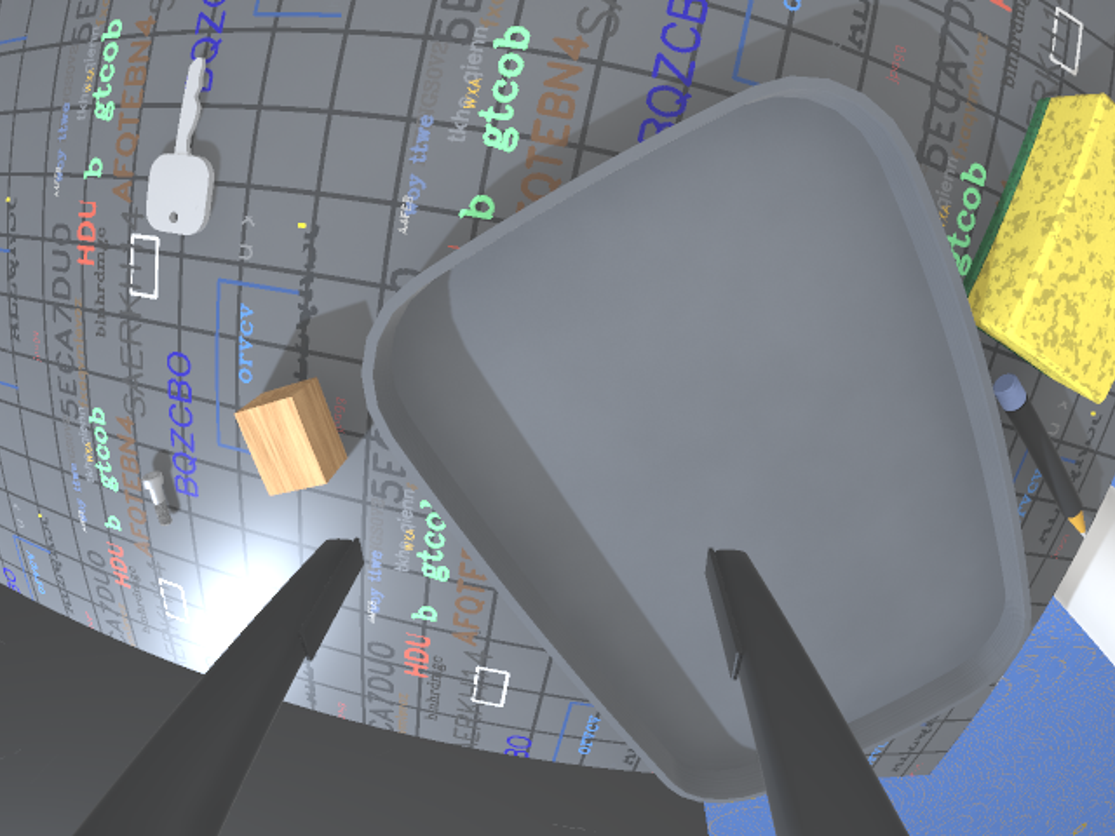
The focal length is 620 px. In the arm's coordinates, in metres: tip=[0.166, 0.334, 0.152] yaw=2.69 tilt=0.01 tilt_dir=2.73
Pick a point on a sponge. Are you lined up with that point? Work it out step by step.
Sponge: pixel (1077, 242)
Going straight down, the gripper lands at: (559, 376)
Offset right in the picture ≈ 0.155 m
Offset up in the picture ≈ 0.056 m
Picture right, in the arm's axes = (cos(yaw), sin(yaw)) = (cos(2.69), sin(2.69)) = (-0.900, 0.436)
Picture up, in the arm's axes = (-sin(yaw), cos(yaw)) = (-0.436, -0.900)
Move = offset right * picture right + offset up * picture up = 0.155 * (-0.900, 0.436) + 0.056 * (-0.436, -0.900) = (-0.164, 0.017) m
Goal = tip + move = (0.166, 0.334) + (-0.164, 0.017) = (0.002, 0.351) m
Length of the move = sqrt((-0.164)^2 + 0.017^2) = 0.165 m
Lined up (within 0.02 m)? 0.165 >= 0.02, so no
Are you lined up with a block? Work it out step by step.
Block: pixel (291, 438)
Going straight down, the gripper lands at: (559, 376)
Offset right in the picture ≈ -0.085 m
Offset up in the picture ≈ -0.015 m
Picture right, in the arm's axes = (cos(yaw), sin(yaw)) = (cos(2.69), sin(2.69)) = (-0.900, 0.436)
Picture up, in the arm's axes = (-sin(yaw), cos(yaw)) = (-0.436, -0.900)
Move = offset right * picture right + offset up * picture up = -0.085 * (-0.900, 0.436) + (-0.015) * (-0.436, -0.900) = (0.083, -0.024) m
Goal = tip + move = (0.166, 0.334) + (0.083, -0.024) = (0.249, 0.310) m
Length of the move = sqrt(0.083^2 + (-0.024)^2) = 0.086 m
Lined up (within 0.02 m)? 0.086 >= 0.02, so no
